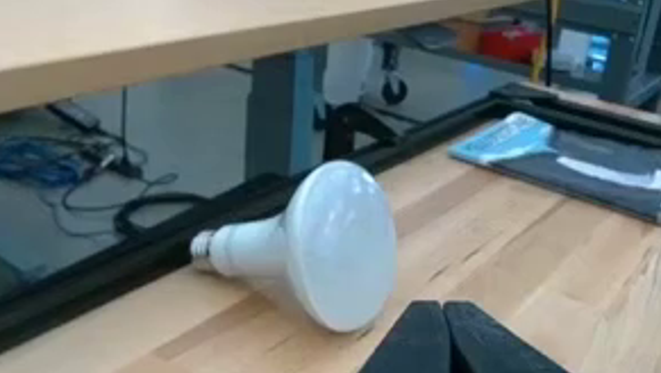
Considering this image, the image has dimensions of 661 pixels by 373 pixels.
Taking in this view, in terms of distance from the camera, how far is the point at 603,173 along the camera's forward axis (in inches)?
26.11

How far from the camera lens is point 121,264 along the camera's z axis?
0.452 metres

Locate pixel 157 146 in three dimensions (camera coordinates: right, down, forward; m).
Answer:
(-0.642, -0.146, 2.822)

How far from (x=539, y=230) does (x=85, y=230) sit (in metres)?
1.831

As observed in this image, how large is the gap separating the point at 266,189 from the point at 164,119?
2.609m

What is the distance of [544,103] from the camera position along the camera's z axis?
0.846 meters

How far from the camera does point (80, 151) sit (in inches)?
106.93

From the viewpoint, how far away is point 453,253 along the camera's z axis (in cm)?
52.1

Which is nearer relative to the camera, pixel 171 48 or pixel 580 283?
pixel 580 283

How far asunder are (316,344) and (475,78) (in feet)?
9.145

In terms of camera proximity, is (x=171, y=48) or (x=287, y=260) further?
(x=171, y=48)

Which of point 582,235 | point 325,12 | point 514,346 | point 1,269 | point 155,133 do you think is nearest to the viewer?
point 514,346

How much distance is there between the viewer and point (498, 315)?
17.77 inches

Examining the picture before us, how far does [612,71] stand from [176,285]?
1.886 metres

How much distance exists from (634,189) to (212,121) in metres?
2.603

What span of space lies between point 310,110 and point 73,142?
1.780 metres

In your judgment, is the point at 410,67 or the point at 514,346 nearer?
the point at 514,346

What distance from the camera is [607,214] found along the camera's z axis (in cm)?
60.3

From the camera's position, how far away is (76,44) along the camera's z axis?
0.529 metres

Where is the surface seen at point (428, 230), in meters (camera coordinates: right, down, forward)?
(0.075, 0.034, 0.553)

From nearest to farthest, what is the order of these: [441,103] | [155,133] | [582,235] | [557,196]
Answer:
[582,235], [557,196], [155,133], [441,103]

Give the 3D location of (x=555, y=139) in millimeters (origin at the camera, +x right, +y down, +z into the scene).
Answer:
(231, -47, 743)

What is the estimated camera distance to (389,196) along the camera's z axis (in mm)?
606
